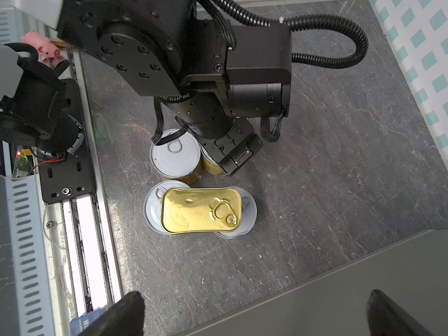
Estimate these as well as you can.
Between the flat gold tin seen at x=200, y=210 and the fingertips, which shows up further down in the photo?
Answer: the fingertips
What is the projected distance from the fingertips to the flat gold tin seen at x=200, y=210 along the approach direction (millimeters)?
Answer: 183 mm
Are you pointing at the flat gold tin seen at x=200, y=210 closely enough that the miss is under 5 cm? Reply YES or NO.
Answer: NO
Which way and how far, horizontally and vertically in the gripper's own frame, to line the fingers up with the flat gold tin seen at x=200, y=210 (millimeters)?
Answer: left: 67 mm; down: 80 mm
